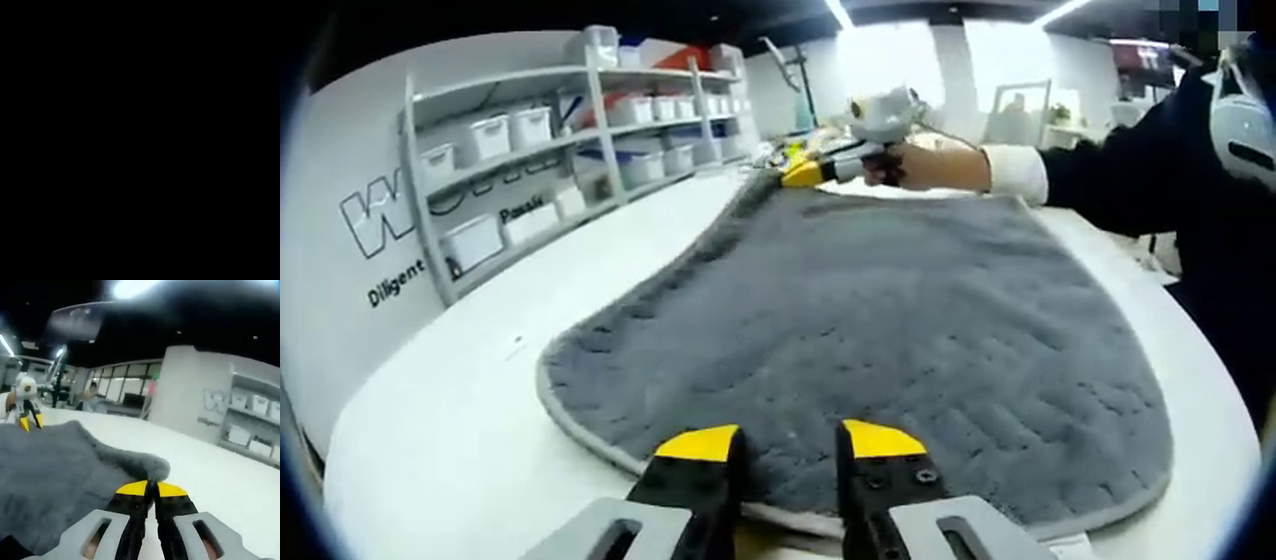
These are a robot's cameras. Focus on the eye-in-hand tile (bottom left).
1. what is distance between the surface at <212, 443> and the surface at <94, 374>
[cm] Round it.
It comes to 629 centimetres.
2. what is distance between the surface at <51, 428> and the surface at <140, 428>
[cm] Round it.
It comes to 50 centimetres.
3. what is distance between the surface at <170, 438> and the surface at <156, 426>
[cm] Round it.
It comes to 33 centimetres.
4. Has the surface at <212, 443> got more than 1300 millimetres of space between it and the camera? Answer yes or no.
Yes
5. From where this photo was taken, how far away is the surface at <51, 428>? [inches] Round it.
Close to 11 inches.
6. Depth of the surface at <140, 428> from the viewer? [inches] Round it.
28 inches.
